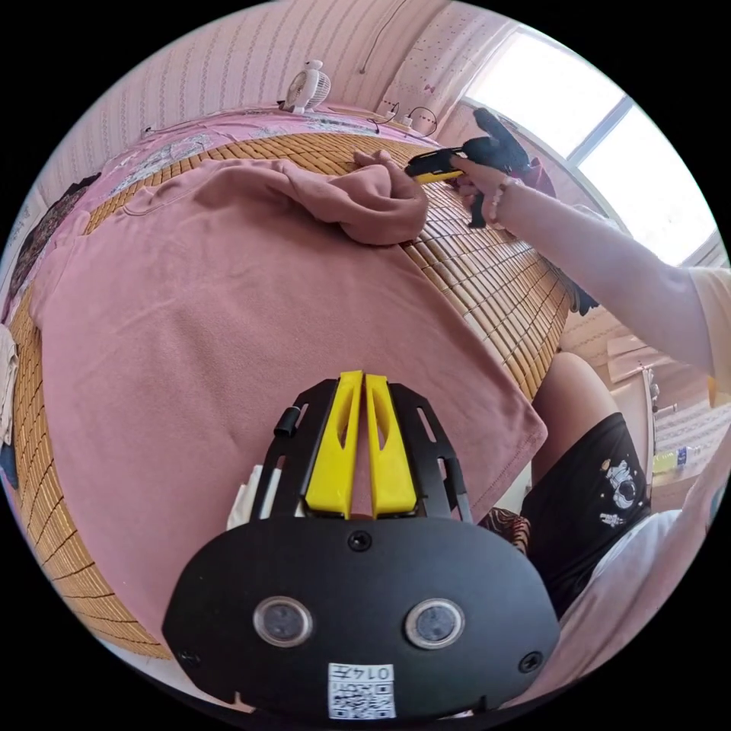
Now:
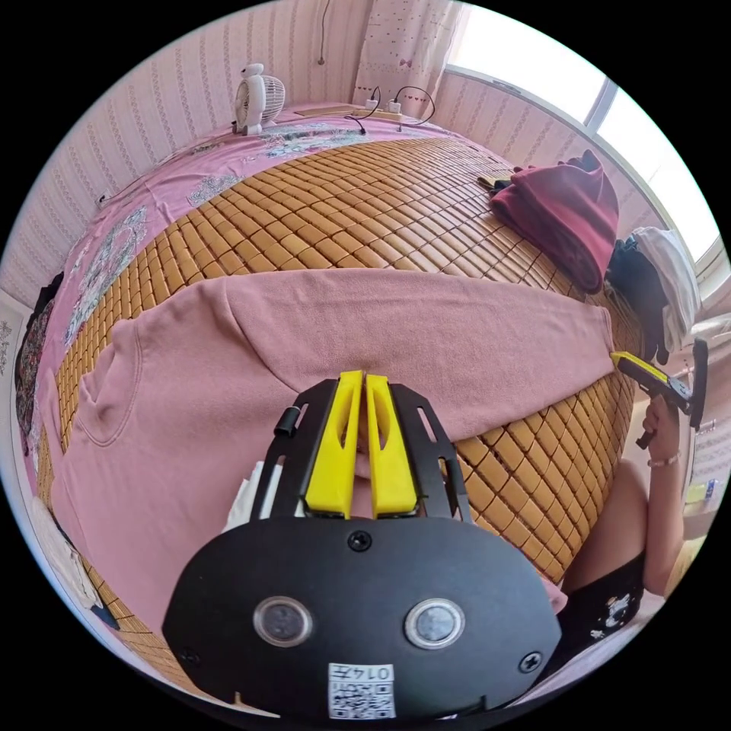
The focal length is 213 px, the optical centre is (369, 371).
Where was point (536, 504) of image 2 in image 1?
[466, 292]
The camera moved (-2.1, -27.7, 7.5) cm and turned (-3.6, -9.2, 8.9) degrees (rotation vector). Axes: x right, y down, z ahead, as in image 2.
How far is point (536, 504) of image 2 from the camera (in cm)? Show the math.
Match in image 1: (466, 292)
Lens distortion: too large to triangulate
Depth by eye: about 15.1 cm
